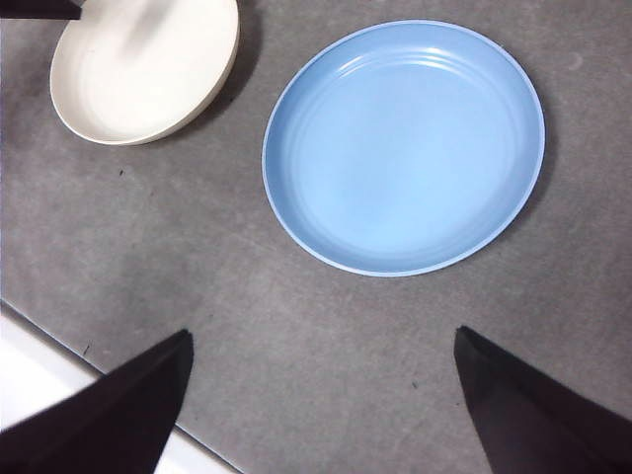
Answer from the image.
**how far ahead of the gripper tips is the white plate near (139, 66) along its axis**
Approximately 34.7 cm.

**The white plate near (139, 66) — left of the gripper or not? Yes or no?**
Yes.

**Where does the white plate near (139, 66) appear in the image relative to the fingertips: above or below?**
Above.

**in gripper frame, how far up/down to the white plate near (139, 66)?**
6.8 cm up.

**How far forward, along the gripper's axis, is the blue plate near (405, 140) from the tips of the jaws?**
Approximately 23.8 cm.

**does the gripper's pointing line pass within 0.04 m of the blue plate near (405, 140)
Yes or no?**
No.

